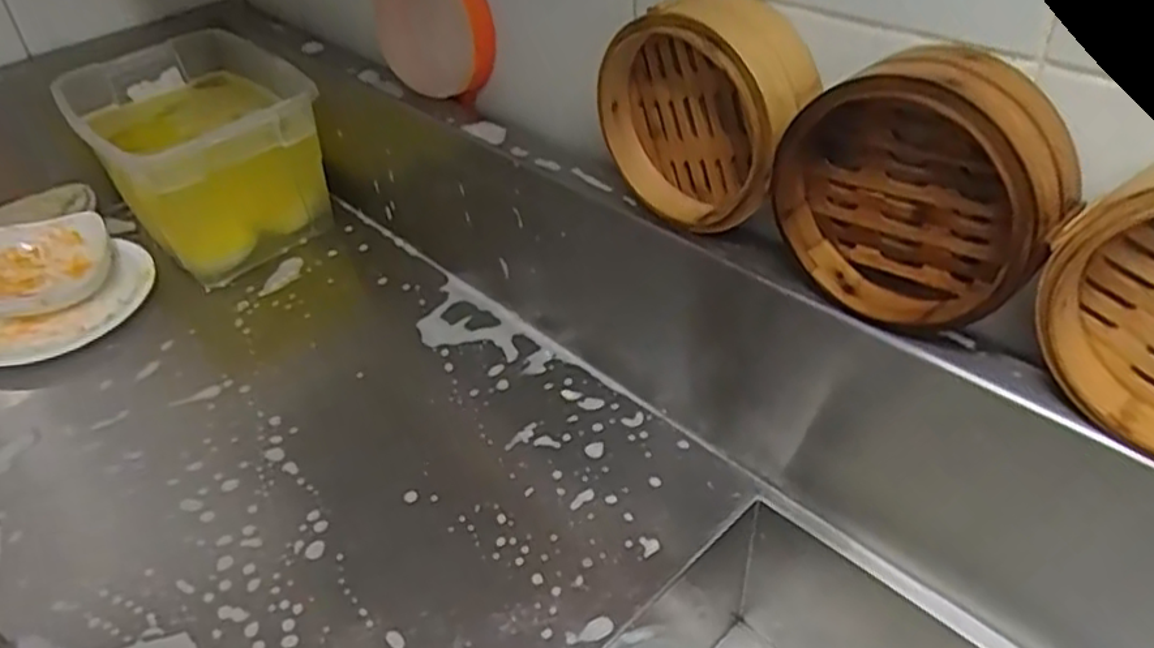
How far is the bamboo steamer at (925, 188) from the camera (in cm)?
49.3
